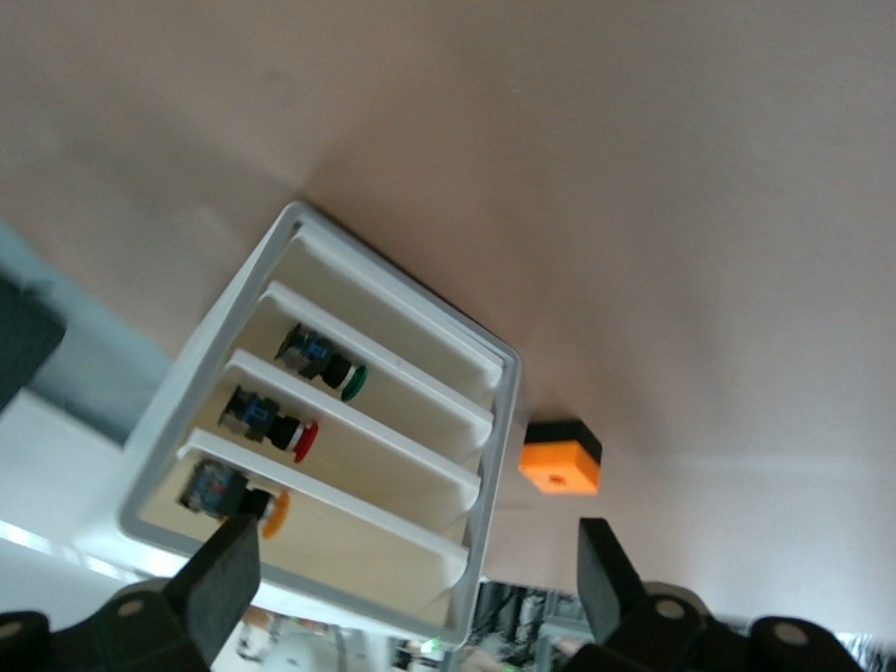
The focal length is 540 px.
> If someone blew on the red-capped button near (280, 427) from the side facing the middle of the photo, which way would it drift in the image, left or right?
left
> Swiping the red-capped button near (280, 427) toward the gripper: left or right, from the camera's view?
right
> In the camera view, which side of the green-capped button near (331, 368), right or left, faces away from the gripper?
left
